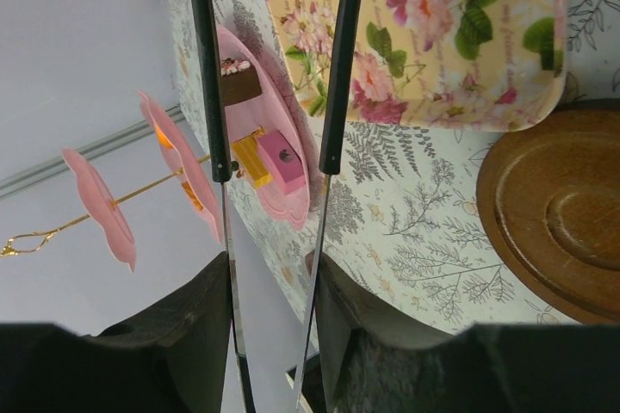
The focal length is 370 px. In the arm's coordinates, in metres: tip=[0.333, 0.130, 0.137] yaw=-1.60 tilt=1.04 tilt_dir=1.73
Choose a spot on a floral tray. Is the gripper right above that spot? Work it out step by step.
Floral tray: at (459, 68)
Spot straight below the gripper: (500, 130)
Gap right in the image: about -0.033 m
Gap up in the image: about 0.016 m
Image right, in the arm's axes = (cos(yaw), sin(yaw)) = (cos(-1.60), sin(-1.60)) = (-0.029, -1.000)
Image up, in the arm's axes = (-sin(yaw), cos(yaw)) = (1.000, -0.029)
Move = gap right * image right + gap up * image up = -0.033 * (-0.029, -1.000) + 0.016 * (1.000, -0.029) = (0.017, 0.033) m
Goal = tip + move = (0.333, 0.130) + (0.017, 0.033) = (0.350, 0.163) m
Distance to move = sqrt(0.017^2 + 0.033^2) = 0.037 m
Lined up (within 0.02 m)? 0.037 >= 0.02, so no
